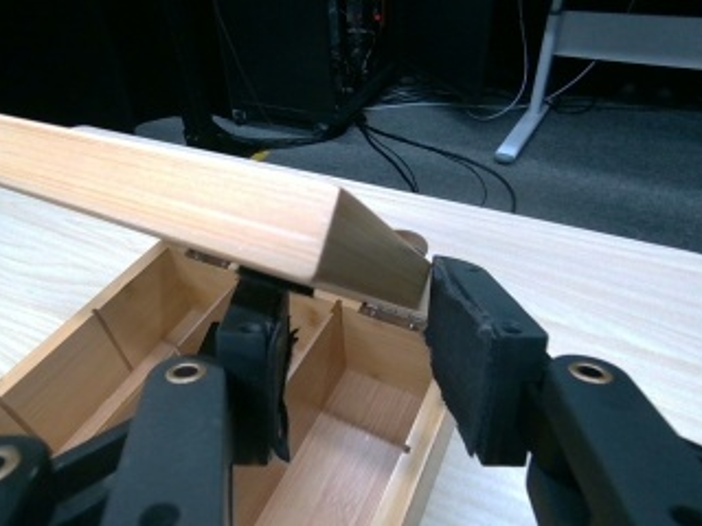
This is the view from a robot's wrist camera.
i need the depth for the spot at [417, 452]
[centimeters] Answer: Depth: 21.5 centimeters.
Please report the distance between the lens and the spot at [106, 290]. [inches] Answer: Estimated at 11.8 inches.
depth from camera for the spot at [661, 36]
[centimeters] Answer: The spot at [661, 36] sits about 162.7 centimeters away.
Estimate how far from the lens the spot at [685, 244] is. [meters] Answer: About 1.373 meters from the camera.
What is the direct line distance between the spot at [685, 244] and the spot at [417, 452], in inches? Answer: It comes to 57.8 inches.
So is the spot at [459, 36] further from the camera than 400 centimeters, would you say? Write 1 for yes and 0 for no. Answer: 0
